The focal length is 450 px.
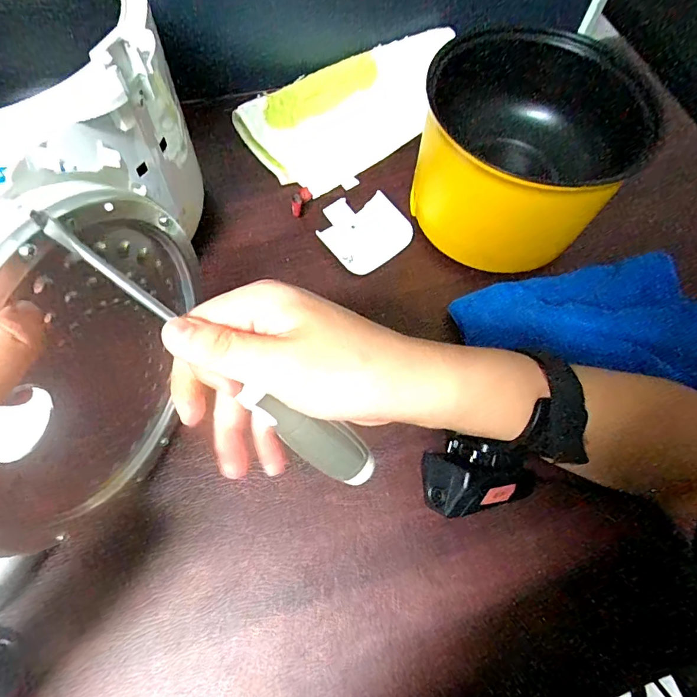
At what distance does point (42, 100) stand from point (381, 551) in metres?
0.337

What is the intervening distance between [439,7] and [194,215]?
12.34 inches

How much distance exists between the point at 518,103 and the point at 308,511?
41.1 centimetres

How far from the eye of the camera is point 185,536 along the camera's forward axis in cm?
31.8

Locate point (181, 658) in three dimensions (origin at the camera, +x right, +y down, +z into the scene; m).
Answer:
(-0.105, 0.195, 0.285)

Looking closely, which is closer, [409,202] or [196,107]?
[409,202]

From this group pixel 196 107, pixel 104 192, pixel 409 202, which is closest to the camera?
pixel 104 192

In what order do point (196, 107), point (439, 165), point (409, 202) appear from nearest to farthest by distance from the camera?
point (439, 165), point (409, 202), point (196, 107)

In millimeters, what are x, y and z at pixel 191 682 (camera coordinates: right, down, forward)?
(-97, 206, 280)

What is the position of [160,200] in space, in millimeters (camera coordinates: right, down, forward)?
(-133, -105, 321)

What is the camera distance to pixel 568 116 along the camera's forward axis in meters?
0.410

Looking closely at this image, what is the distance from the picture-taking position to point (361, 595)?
1.004 feet

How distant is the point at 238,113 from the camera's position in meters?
0.465

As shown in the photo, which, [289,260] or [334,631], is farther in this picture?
[289,260]

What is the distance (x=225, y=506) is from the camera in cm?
32.5

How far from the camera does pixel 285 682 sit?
28.3 centimetres

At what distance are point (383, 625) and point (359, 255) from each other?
0.292m

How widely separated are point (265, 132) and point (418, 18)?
7.47 inches

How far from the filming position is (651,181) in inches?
12.53

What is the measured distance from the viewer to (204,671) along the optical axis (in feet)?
0.928

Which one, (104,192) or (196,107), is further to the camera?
(196,107)

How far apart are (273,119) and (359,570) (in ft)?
1.428

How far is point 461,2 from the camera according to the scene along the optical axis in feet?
1.395
